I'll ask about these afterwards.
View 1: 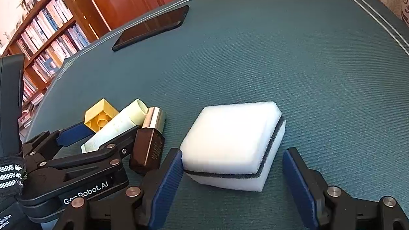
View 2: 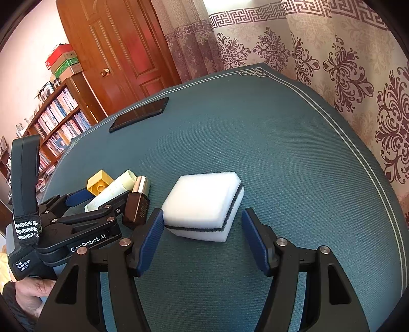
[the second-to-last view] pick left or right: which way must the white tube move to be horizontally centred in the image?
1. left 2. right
2
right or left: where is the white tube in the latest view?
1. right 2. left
2
